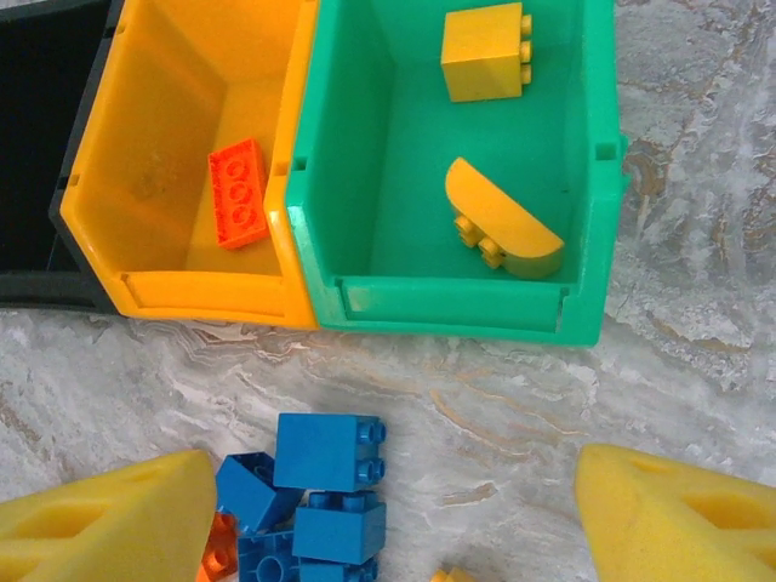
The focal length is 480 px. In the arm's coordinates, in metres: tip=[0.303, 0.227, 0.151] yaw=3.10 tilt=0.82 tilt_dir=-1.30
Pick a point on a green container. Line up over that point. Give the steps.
Green container: pixel (389, 267)
Where the gripper would land: (489, 458)
Gap right in the picture ≈ -0.042 m
Gap up in the picture ≈ 0.096 m
Picture right, in the arm's axes = (cos(yaw), sin(yaw)) = (cos(3.10), sin(3.10)) = (-0.999, 0.042)
Picture up, in the arm's axes = (-sin(yaw), cos(yaw)) = (-0.042, -0.999)
Move = gap right × picture right + gap up × picture up = -0.042 × (-0.999, 0.042) + 0.096 × (-0.042, -0.999) = (0.038, -0.098) m
Target = tip + move = (0.303, 0.227) + (0.038, -0.098) = (0.341, 0.129) m
Distance to move = √(0.038² + (-0.098)²) = 0.105 m
Lined up to begin with (within 0.02 m)? 0.105 ≥ 0.02, so no
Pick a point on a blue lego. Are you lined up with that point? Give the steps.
Blue lego: pixel (327, 451)
Where the gripper would land: (489, 458)
Gap right in the picture ≈ -0.064 m
Gap up in the picture ≈ 0.005 m
Picture right, in the arm's axes = (cos(yaw), sin(yaw)) = (cos(3.10), sin(3.10)) = (-0.999, 0.042)
Picture up, in the arm's axes = (-sin(yaw), cos(yaw)) = (-0.042, -0.999)
Move = gap right × picture right + gap up × picture up = -0.064 × (-0.999, 0.042) + 0.005 × (-0.042, -0.999) = (0.064, -0.008) m
Target = tip + move = (0.303, 0.227) + (0.064, -0.008) = (0.367, 0.219) m
Distance to move = √(0.064² + (-0.008)²) = 0.064 m
Lined up (within 0.02 m)? 0.064 ≥ 0.02, so no
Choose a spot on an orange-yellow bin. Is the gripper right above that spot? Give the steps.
Orange-yellow bin: pixel (206, 75)
Where the gripper would land: (489, 458)
Gap right in the picture ≈ -0.151 m
Gap up in the picture ≈ 0.232 m
Picture right, in the arm's axes = (cos(yaw), sin(yaw)) = (cos(3.10), sin(3.10)) = (-0.999, 0.042)
Picture up, in the arm's axes = (-sin(yaw), cos(yaw)) = (-0.042, -0.999)
Move = gap right × picture right + gap up × picture up = -0.151 × (-0.999, 0.042) + 0.232 × (-0.042, -0.999) = (0.141, -0.238) m
Target = tip + move = (0.303, 0.227) + (0.141, -0.238) = (0.444, -0.011) m
Distance to move = √(0.141² + (-0.238)²) = 0.277 m
Lined up (within 0.02 m)? 0.277 ≥ 0.02, so no
